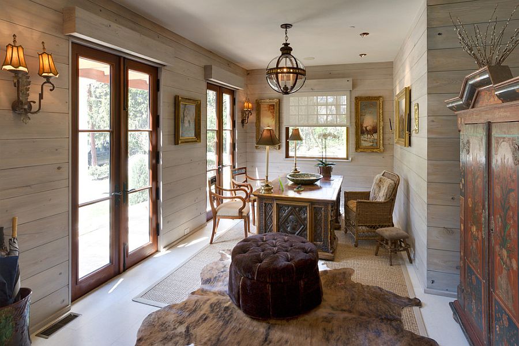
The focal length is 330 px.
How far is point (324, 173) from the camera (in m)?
5.195
